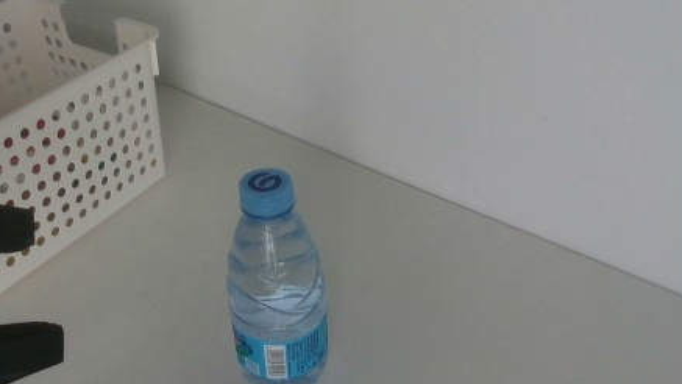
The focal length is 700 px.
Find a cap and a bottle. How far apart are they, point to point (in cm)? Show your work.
Cap: pixel (264, 184), depth: about 40.4 cm
Bottle: pixel (275, 283), depth: about 42.7 cm
Gap across the image: about 5.7 cm
Depth gap = 42.7 - 40.4 = 2.3 cm
Straight-line distance = sqrt(gap across the image^2 + depth gap^2) = sqrt(5.7^2 + 2.3^2) = 6.1 cm
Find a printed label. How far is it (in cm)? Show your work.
Position in the image: (283, 359)
Edges: (238, 354), (327, 346)
Apparent size = sqrt((327 - 238)^2 + (354 - 346)^2) = 89 px
Actual size: about 6.1 cm
Distance = focal length * actual size / apparent size = 700 * 6.1 / 89 = 48.0 cm
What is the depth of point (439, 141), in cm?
60.8
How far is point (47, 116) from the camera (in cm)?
54.1
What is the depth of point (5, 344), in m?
0.275
